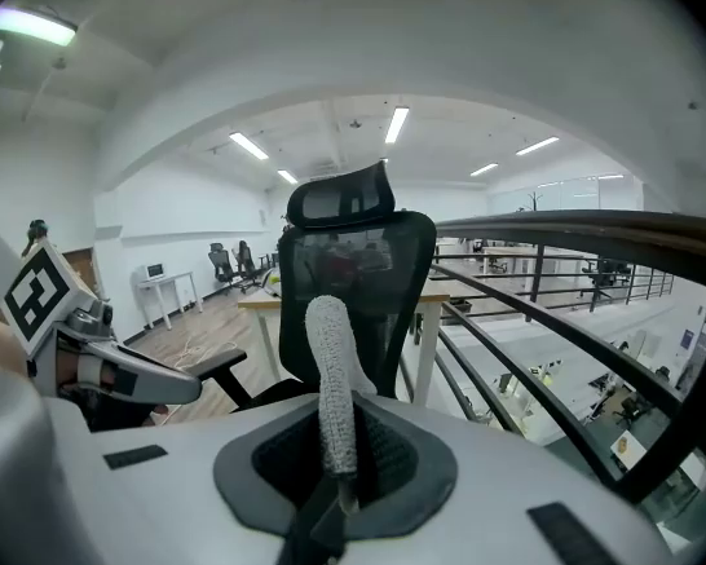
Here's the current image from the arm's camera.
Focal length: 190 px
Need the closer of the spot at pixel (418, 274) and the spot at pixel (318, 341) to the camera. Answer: Should be the spot at pixel (318, 341).
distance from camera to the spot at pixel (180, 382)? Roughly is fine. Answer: I'd say 11 centimetres.
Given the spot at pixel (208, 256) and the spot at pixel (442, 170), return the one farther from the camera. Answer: Looks like the spot at pixel (442, 170).
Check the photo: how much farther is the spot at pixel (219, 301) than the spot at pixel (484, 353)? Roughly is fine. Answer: 196 centimetres behind.
